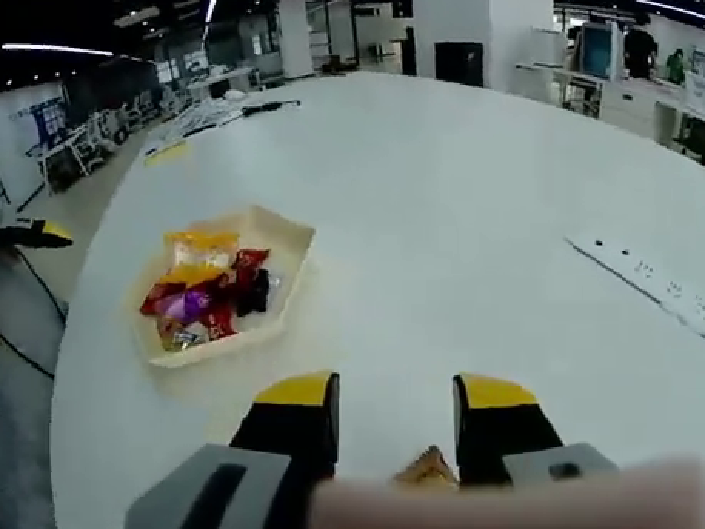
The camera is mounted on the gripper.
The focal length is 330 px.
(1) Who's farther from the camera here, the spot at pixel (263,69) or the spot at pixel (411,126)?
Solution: the spot at pixel (263,69)
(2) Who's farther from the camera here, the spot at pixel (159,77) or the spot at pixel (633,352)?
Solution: the spot at pixel (159,77)
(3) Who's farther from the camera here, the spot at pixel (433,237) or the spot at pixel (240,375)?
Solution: the spot at pixel (433,237)
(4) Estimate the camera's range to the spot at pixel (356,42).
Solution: 197.3 inches
